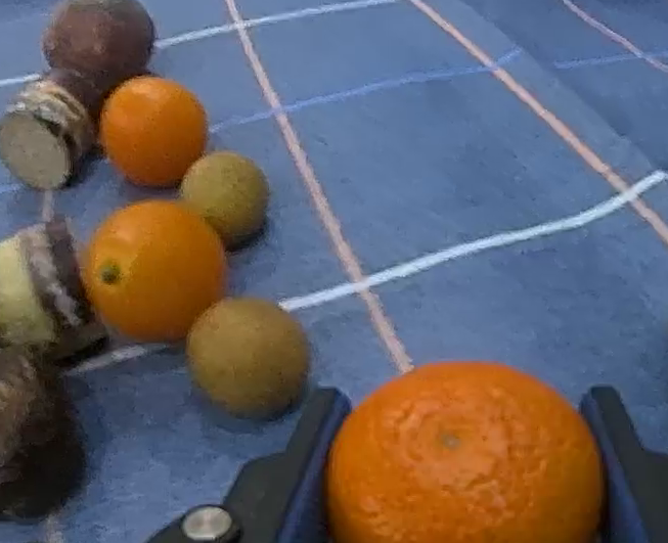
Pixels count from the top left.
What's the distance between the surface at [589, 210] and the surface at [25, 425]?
I'd say 0.163 m.
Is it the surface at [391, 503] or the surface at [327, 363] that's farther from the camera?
The surface at [327, 363] is the farther one.
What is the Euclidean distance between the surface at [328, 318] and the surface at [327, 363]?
Roughly 0.014 m.
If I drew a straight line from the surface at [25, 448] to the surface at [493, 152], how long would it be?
I'd say 0.164 m.
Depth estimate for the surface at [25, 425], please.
Looks like 0.114 m.
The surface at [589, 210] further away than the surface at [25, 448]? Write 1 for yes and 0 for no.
1
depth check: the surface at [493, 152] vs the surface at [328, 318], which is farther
I'd go with the surface at [493, 152].
